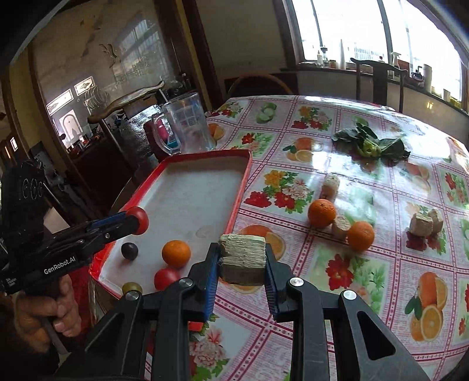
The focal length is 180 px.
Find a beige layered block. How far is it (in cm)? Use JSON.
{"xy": [243, 260], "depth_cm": 9.9}
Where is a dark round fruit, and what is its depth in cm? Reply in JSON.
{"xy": [129, 250], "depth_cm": 22.1}
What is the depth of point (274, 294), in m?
0.073
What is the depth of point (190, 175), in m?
0.355
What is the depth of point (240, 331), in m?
0.144
